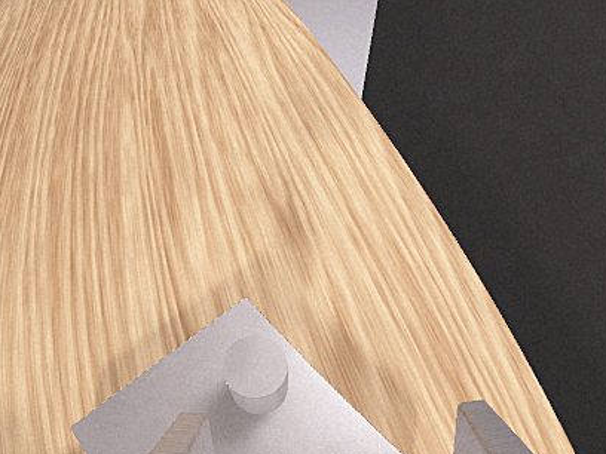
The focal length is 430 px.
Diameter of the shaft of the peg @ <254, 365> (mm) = 23
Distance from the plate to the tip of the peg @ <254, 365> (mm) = 27
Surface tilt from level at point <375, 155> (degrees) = 0
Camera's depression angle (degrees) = 52
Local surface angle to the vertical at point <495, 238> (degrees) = 0
